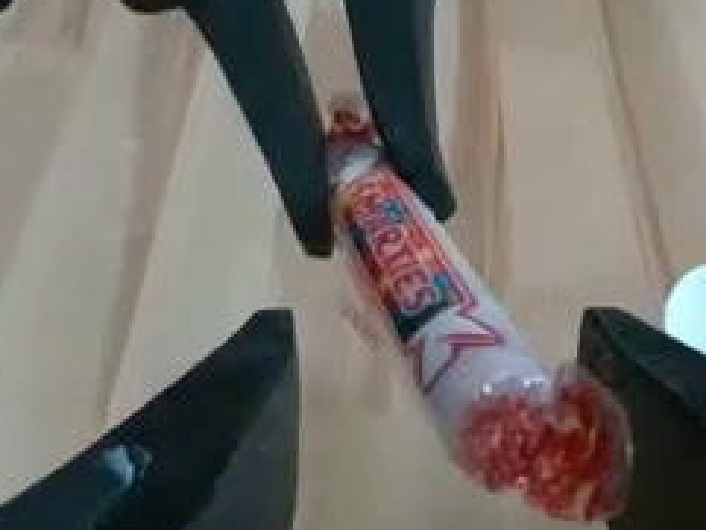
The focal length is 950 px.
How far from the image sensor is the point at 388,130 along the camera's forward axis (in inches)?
5.12

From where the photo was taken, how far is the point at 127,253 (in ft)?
1.118

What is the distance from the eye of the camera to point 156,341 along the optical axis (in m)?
0.316

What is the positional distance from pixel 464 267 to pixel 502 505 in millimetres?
188

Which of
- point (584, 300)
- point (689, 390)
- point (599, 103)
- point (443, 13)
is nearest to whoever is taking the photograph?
point (689, 390)

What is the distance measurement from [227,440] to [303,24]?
0.385 metres

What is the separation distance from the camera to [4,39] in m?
0.422

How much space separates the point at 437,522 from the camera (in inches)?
10.95

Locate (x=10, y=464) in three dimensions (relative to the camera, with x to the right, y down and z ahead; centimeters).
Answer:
(-10.0, 5.8, 28.6)

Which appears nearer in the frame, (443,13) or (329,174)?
(329,174)

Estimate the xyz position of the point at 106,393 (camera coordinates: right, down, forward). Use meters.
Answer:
(-0.077, 0.040, 0.303)

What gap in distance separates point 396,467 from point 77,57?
9.37 inches

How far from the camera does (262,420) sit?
8.2cm

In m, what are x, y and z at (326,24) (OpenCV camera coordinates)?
(-0.012, -0.112, 0.439)

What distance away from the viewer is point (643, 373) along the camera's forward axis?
89mm

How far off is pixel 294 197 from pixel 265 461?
0.054 meters

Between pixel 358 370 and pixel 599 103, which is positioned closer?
pixel 358 370

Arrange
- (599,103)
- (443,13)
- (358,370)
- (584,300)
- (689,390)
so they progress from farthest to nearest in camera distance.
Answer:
(443,13) > (599,103) > (584,300) > (358,370) > (689,390)

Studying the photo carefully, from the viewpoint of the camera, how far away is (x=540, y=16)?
1.470 ft

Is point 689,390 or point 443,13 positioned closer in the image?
point 689,390

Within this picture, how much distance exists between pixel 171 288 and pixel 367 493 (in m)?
0.101

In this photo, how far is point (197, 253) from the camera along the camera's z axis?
342 mm

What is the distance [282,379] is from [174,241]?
0.864ft
